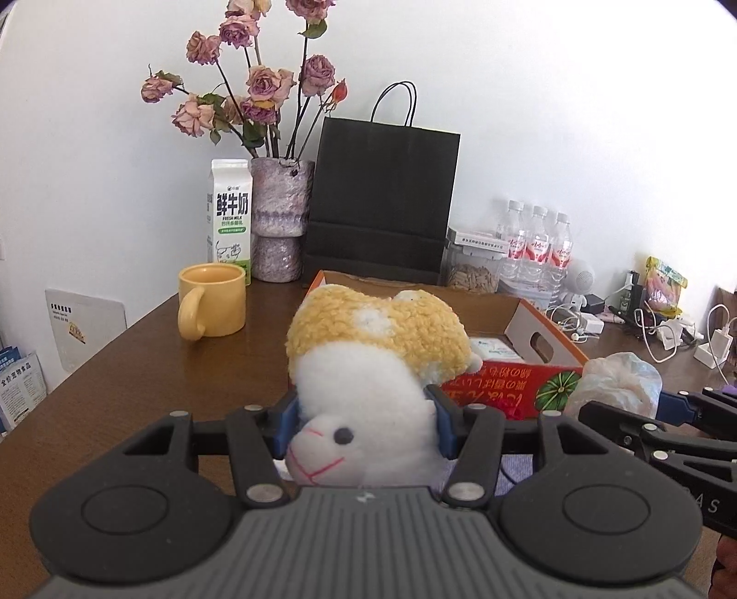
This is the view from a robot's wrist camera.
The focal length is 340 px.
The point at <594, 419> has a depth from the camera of 15 centimetres.
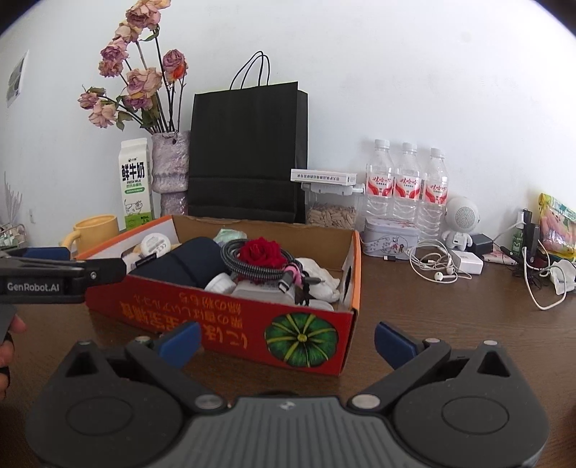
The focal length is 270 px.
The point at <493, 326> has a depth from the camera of 27 centimetres.
